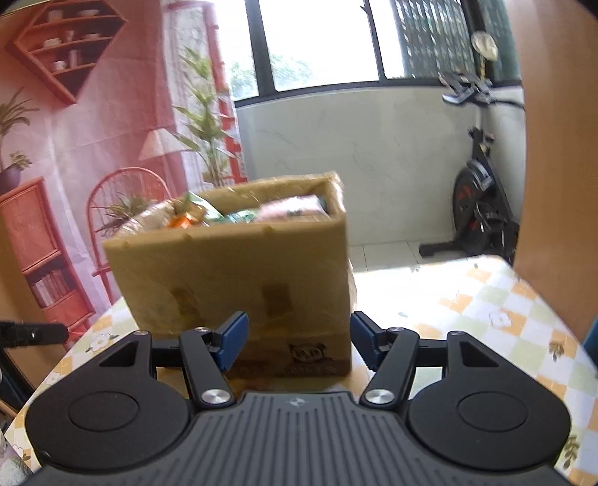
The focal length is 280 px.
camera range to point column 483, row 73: 1365 mm
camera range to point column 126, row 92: 967 mm
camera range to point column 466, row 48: 1440 mm
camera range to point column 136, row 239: 302 mm
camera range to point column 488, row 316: 390 mm
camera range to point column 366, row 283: 578 mm
